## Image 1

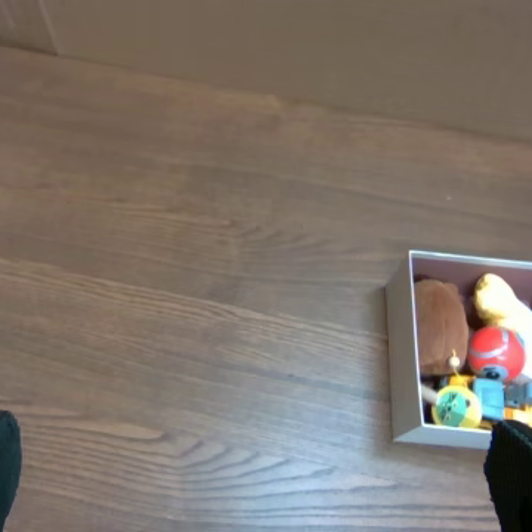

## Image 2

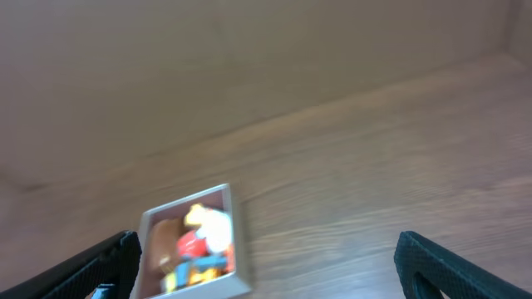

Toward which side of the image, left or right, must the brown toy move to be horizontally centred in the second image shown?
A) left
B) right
B)
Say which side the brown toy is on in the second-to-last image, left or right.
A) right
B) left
A)
